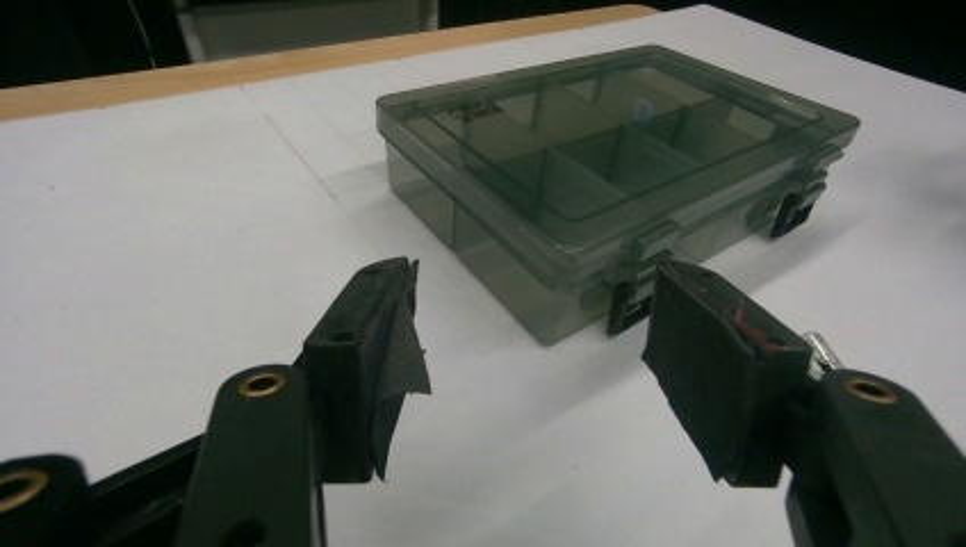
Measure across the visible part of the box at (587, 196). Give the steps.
Actual size ≈ 19.6 cm
Opposite edges: (428, 227), (844, 147)
Size in pixels = √((844 − 428)² + (227 − 147)²) = 424 px
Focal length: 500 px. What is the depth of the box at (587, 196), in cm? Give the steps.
Depth = focal length × actual size / size in pixels = 500 × 19.6 / 424 = 23.1 cm
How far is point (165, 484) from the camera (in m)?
0.06
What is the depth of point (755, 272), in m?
0.23
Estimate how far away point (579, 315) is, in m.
0.18
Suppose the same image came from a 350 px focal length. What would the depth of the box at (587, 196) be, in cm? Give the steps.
Depth = focal length × actual size / size in pixels = 350 × 19.6 / 424 = 16.2 cm
